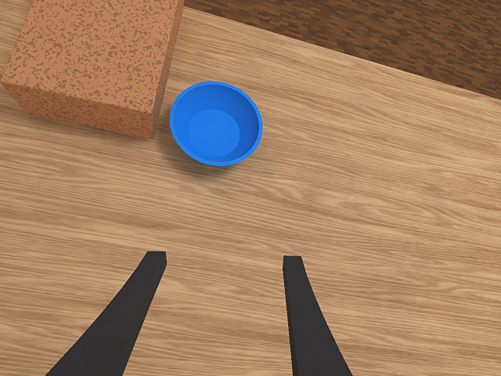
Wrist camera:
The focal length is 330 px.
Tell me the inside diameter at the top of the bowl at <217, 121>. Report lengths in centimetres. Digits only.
9
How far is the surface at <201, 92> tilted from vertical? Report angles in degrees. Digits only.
29
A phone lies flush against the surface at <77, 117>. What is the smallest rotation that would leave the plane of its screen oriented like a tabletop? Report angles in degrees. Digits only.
90
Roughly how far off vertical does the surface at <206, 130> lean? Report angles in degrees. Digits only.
90
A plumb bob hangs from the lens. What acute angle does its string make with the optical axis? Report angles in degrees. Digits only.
22
